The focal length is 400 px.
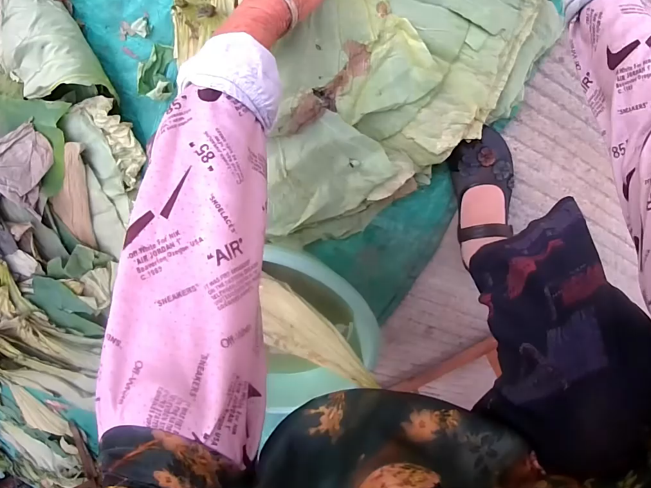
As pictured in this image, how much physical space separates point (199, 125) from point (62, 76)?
0.310 m

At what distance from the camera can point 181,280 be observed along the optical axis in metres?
0.220

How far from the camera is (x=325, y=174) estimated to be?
46.9 cm

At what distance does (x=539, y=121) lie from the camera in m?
0.464

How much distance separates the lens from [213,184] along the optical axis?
0.238 metres

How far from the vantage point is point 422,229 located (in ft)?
1.822

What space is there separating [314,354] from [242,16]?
1.570 feet

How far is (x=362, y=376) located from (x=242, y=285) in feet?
1.332

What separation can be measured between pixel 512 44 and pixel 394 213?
278 mm

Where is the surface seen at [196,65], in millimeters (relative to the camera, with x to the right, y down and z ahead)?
(-98, -128, 257)

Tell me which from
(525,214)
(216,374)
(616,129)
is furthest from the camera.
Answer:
(525,214)

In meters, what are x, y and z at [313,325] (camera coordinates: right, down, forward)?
(-0.019, 0.119, 0.571)

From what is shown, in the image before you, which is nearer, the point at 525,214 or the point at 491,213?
the point at 491,213

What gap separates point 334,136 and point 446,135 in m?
0.127

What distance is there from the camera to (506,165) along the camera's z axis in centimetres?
46.6

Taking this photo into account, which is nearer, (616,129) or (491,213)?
(616,129)

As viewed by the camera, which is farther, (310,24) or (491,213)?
(491,213)

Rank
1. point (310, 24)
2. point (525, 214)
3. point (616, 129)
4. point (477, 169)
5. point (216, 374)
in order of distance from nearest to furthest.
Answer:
point (216, 374) → point (616, 129) → point (310, 24) → point (477, 169) → point (525, 214)

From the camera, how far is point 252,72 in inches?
10.31

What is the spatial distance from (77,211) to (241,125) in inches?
16.20

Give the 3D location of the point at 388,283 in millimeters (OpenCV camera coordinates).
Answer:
(95, 61, 592)

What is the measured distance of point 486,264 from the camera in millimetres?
436

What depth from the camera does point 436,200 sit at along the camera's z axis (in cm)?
53.5
